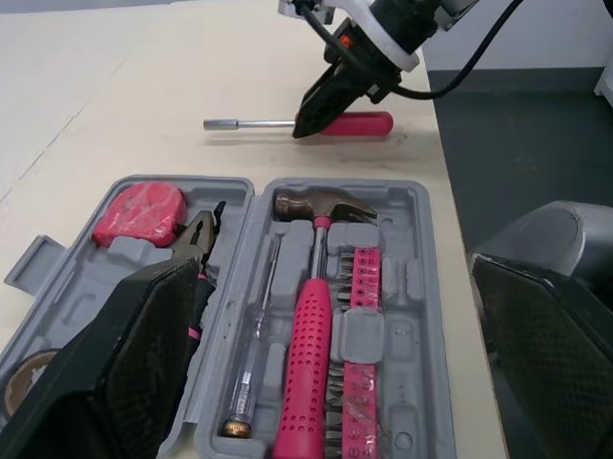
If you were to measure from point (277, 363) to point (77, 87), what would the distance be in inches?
17.94

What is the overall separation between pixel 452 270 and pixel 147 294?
0.225 metres

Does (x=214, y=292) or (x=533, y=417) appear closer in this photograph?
(x=533, y=417)

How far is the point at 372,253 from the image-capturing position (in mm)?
252

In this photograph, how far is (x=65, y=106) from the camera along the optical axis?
1.500ft

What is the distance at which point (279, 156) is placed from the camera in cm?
35.2

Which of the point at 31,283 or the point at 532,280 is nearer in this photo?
the point at 532,280

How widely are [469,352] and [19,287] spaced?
277 millimetres

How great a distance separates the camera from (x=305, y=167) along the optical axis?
34.0 cm

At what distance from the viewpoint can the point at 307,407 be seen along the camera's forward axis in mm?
191

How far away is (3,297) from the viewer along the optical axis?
273mm

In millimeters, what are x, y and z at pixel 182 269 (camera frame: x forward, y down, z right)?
(90, 9, -28)

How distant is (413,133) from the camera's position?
0.360 metres

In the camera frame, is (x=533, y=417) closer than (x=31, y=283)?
Yes

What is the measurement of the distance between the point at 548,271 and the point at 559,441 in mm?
31

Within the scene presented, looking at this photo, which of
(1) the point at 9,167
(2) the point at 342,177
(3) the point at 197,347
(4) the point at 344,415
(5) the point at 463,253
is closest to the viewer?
(4) the point at 344,415

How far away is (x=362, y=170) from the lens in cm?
33.2

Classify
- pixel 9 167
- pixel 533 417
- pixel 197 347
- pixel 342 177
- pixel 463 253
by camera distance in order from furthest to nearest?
1. pixel 9 167
2. pixel 342 177
3. pixel 463 253
4. pixel 197 347
5. pixel 533 417

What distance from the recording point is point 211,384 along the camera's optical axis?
20.4 cm

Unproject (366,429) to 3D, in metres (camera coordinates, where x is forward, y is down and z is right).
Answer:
(0.184, 0.094, 0.028)

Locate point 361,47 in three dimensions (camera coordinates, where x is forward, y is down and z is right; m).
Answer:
(0.284, -0.131, 0.040)

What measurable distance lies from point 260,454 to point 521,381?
5.53 inches

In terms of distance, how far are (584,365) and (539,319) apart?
0.012 m
